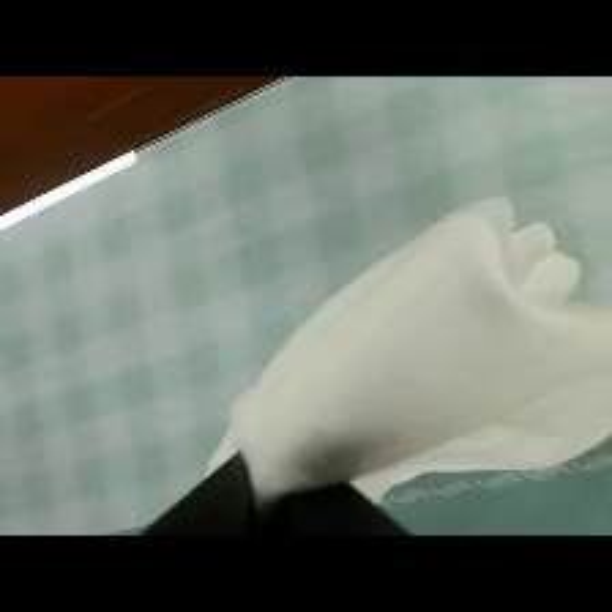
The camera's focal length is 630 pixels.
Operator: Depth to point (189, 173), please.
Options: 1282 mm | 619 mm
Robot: 619 mm
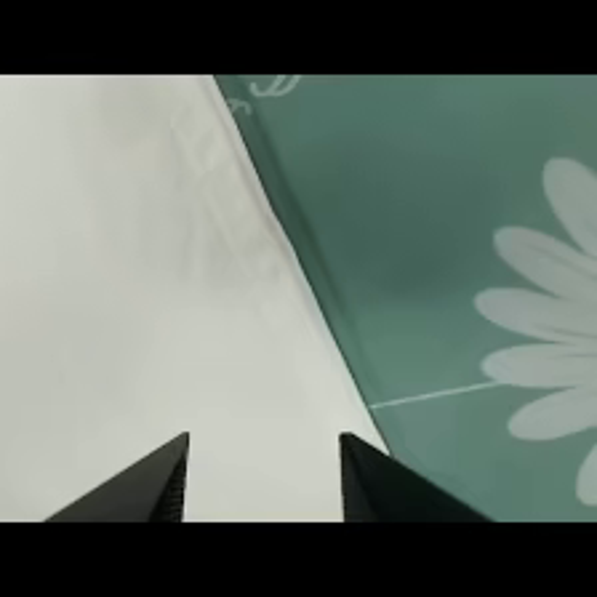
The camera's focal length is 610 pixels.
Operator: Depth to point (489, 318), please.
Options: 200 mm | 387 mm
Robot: 200 mm
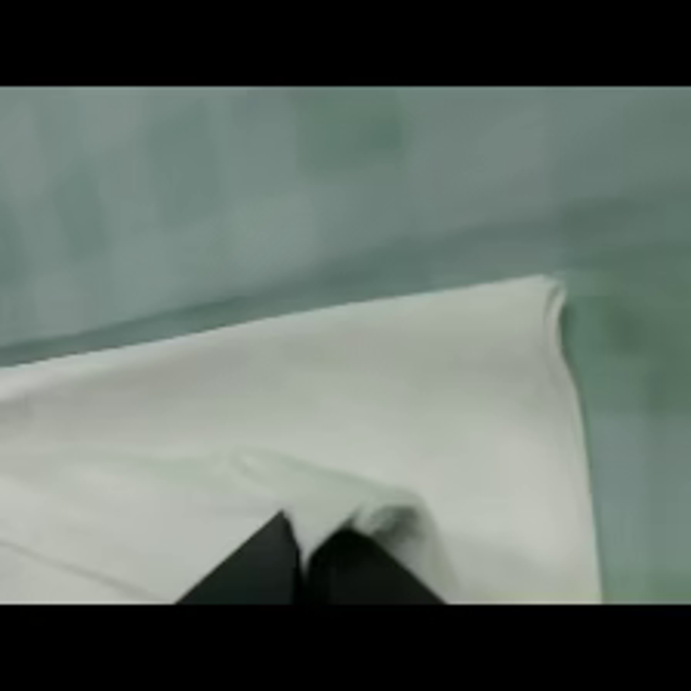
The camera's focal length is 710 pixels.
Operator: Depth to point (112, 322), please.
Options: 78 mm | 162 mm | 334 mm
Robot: 334 mm
